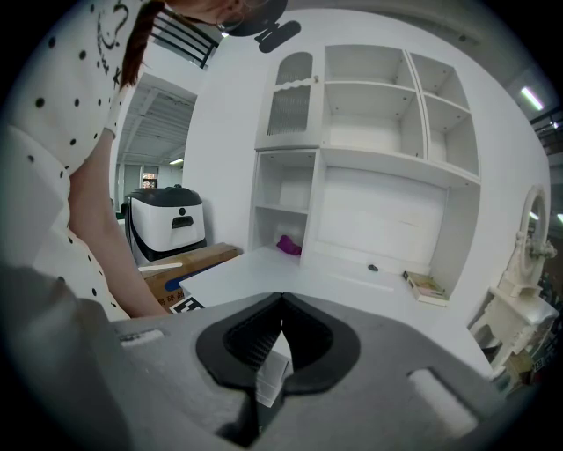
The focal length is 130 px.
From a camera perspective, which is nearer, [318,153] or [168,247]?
[318,153]

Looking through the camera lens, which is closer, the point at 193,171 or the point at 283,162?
the point at 283,162

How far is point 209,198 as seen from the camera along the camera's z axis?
1.106m

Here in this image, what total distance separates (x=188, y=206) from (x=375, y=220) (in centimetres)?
116.5

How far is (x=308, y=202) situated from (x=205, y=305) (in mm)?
663

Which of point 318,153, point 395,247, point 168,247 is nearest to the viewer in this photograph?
point 318,153

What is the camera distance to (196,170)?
1171mm

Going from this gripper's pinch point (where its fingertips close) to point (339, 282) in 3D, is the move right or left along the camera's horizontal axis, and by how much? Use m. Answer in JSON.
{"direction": "right", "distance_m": 0.226}

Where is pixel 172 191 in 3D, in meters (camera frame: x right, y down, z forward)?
(-0.721, -0.227, 0.709)

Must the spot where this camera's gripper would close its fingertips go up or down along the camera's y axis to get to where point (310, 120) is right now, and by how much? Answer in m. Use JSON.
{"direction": "up", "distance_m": 0.461}

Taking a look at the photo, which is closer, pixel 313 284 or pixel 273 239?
pixel 313 284

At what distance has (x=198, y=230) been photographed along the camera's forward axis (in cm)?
92.9

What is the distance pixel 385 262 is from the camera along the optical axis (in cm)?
58.5

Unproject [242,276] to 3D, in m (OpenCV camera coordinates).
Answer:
(-0.148, 0.181, 0.456)

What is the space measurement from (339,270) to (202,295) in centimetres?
54.6

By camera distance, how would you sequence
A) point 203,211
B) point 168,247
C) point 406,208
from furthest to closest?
point 203,211, point 168,247, point 406,208

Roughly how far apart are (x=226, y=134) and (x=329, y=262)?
1.219m

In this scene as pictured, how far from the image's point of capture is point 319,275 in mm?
517

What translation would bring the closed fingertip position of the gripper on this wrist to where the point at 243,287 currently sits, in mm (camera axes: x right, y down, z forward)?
(-122, 145, 292)

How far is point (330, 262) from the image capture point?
639 millimetres

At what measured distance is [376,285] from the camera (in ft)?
1.490

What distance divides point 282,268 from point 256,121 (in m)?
0.976

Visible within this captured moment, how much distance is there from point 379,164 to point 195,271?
3.417ft

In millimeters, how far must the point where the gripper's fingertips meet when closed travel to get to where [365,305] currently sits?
423

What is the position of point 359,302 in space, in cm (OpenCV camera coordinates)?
(25.0, 25.1, 36.7)

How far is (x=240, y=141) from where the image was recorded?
87.4cm

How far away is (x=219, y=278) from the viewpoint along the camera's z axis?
418 millimetres
